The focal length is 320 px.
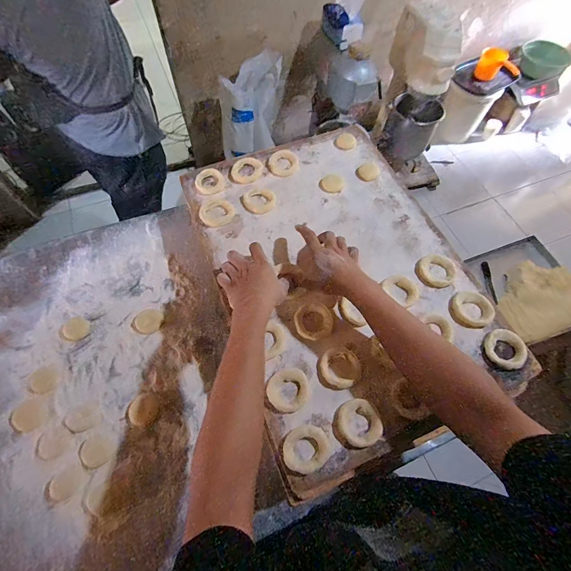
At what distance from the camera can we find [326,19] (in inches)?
52.78

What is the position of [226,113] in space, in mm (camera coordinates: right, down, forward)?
(-268, -787, 1451)

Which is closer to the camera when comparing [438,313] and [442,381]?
[442,381]

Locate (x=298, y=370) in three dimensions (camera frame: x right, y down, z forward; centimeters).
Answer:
(2.0, 13.0, 48.5)

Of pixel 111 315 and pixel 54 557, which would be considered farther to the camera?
pixel 111 315

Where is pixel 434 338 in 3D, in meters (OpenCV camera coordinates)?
(0.198, 0.071, 0.423)

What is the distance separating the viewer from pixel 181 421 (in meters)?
0.528

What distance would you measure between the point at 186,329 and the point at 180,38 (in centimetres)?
148.9

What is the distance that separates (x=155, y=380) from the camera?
1.828 ft

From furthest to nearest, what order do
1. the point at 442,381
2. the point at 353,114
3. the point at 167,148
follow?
the point at 167,148 > the point at 353,114 > the point at 442,381

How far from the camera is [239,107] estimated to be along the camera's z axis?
1.436m

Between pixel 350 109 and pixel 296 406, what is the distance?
1495 millimetres

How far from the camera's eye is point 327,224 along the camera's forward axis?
24.39 inches

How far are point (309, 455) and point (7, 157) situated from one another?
7.411 feet

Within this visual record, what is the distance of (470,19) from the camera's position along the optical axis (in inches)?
72.03

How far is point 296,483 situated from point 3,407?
0.503m

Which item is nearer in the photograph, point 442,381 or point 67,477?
point 442,381

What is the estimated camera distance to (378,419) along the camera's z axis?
0.451m

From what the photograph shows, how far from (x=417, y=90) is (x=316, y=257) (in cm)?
150.7

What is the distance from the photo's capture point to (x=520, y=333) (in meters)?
1.743

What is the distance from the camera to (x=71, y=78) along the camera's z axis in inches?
31.34

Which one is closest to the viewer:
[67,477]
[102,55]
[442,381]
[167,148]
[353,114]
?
[442,381]

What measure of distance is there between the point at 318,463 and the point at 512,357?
0.343 m
